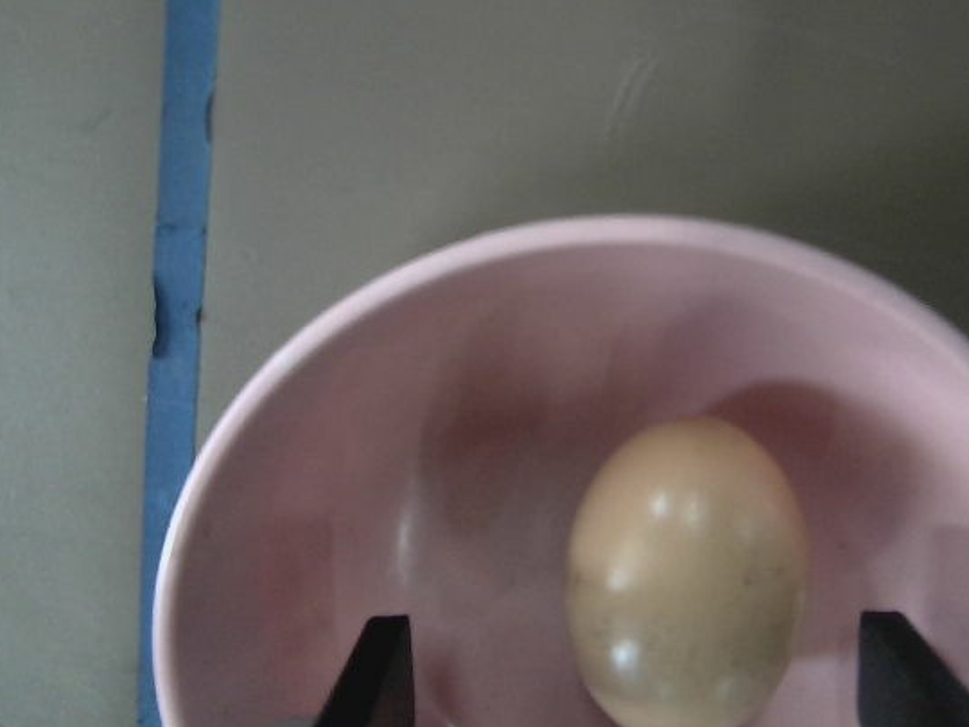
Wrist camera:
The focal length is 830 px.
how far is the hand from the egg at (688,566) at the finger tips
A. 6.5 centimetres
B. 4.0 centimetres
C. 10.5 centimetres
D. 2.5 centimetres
B

